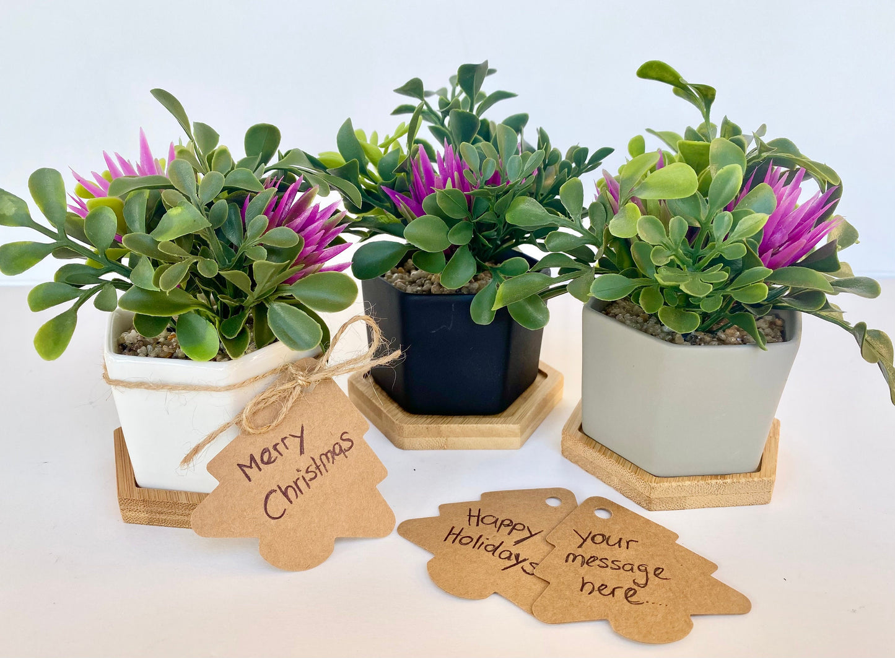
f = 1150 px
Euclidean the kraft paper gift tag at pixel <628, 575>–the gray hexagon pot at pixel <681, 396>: 66 millimetres
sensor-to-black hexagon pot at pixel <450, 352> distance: 449 millimetres
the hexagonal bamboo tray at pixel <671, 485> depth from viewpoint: 428 millimetres
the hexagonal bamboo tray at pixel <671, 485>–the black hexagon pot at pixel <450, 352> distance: 98 millimetres
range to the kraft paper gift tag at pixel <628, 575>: 399 millimetres
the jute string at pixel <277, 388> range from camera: 400 millimetres
